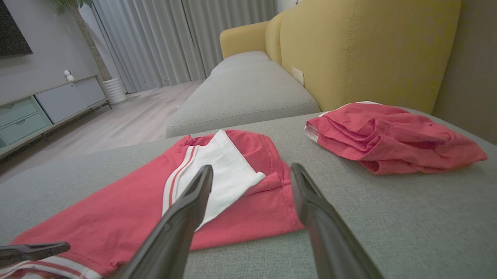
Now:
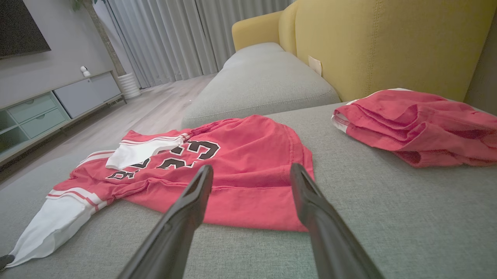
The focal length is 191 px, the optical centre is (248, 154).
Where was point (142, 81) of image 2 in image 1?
[128, 86]
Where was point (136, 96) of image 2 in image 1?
[121, 101]
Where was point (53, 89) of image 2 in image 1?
[34, 93]
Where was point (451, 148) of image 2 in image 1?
[405, 158]
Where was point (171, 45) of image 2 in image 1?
[158, 50]
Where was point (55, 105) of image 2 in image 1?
[36, 110]
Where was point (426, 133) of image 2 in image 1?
[381, 144]
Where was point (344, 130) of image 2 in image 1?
[315, 140]
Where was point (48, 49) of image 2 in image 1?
[30, 52]
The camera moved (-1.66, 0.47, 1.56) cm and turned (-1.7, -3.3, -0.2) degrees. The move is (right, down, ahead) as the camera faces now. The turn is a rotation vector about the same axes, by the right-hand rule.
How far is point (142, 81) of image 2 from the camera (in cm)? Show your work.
Match in image 1: (128, 86)
Lens distortion: small
Without the rotation = (128, 86) rotated by (1.7, 3.3, 0.2) degrees = (142, 82)
Disparity in y = 82 - 81 = 1 px, too small to triangulate
Estimated depth: about 375.2 cm
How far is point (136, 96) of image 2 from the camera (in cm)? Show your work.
Match in image 1: (121, 101)
Lens distortion: small
Without the rotation = (121, 101) rotated by (1.7, 3.3, 0.2) degrees = (135, 96)
Disparity in x = 135 - 136 = -1 px, too small to triangulate
Estimated depth: about 314.8 cm
